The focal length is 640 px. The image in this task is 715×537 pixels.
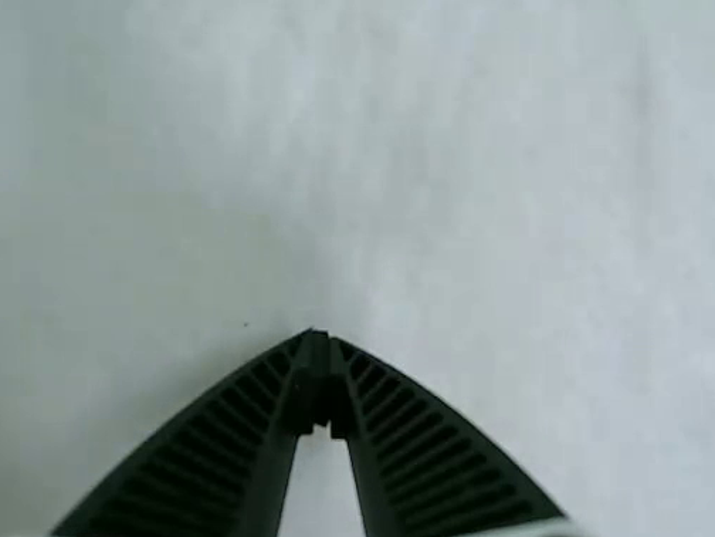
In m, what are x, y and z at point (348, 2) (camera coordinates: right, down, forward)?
(-0.002, -0.053, 0.127)

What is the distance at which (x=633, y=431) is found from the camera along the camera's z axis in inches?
4.99

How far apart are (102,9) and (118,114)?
0.071 feet

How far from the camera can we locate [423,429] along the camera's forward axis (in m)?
0.101

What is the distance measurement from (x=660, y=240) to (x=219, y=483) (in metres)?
0.092

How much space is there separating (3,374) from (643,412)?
0.134 m

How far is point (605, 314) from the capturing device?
0.126 meters

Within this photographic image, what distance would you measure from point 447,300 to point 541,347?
0.021 meters

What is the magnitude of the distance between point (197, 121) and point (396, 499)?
0.085 m

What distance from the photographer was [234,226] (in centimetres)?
13.3

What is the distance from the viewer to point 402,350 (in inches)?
5.14

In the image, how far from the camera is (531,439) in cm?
12.9

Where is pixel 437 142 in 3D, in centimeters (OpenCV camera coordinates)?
(1.6, -2.5, 12.7)

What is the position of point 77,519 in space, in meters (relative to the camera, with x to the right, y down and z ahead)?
(-0.036, 0.032, 0.083)

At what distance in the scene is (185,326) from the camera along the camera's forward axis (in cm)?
13.5

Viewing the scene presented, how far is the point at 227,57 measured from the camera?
0.429 ft

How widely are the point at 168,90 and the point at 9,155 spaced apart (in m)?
0.038

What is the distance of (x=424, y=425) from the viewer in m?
0.101
